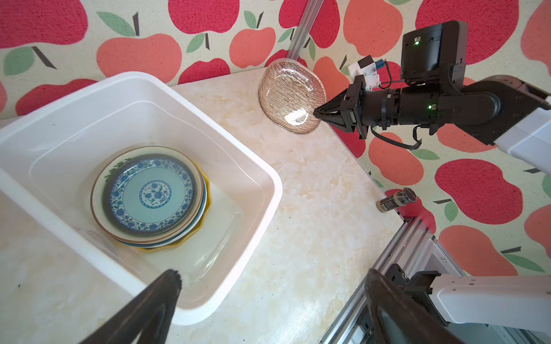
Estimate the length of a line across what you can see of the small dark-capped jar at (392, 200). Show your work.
Physical span ≈ 11.1 cm
Opposite edges: (377, 207), (414, 193)
Apparent span = √((414 − 377)² + (207 − 193)²) = 40 px
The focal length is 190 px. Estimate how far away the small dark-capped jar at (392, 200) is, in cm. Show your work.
Depth = focal length × physical span / apparent span = 190 × 11.1 / 40 = 52.7 cm
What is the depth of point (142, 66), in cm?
48.9
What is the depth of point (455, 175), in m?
0.535
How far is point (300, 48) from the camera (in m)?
0.757
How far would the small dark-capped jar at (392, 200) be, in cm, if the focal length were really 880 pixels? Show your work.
Depth = focal length × physical span / apparent span = 880 × 11.1 / 40 = 244.2 cm
